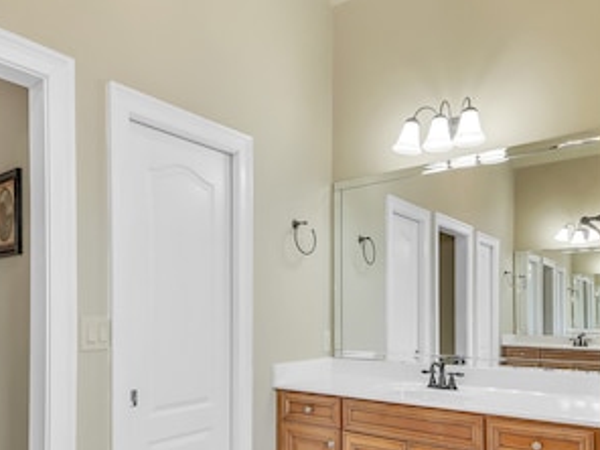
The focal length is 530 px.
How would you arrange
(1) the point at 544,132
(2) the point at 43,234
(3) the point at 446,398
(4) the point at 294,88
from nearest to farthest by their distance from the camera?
(2) the point at 43,234 → (3) the point at 446,398 → (1) the point at 544,132 → (4) the point at 294,88

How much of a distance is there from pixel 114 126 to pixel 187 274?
695mm

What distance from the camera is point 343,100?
3.37 metres

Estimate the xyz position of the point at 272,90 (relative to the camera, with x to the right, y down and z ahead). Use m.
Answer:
(-0.15, -0.69, 2.95)

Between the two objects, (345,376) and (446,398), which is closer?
(446,398)

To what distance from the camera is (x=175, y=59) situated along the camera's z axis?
2.43 m

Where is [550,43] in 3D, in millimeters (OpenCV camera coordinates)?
(1168, -823, 2615)

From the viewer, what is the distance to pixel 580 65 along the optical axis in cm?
251

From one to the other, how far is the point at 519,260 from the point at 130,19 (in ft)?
6.70

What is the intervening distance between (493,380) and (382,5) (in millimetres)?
2202

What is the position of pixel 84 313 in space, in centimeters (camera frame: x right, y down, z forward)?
(-79, 33, 191)

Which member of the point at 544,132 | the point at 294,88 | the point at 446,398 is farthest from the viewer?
the point at 294,88

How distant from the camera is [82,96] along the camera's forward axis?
2.03m

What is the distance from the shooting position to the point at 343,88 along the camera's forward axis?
339cm

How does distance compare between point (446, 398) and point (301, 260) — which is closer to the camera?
point (446, 398)

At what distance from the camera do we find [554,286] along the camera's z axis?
8.15 feet

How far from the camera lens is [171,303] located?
2303 millimetres

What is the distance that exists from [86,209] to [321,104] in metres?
1.75

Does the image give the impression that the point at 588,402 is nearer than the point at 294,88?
Yes

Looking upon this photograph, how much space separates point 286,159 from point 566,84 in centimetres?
140

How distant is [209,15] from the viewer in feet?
8.66

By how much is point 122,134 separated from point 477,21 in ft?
6.20

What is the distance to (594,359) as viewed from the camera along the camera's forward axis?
2290 millimetres
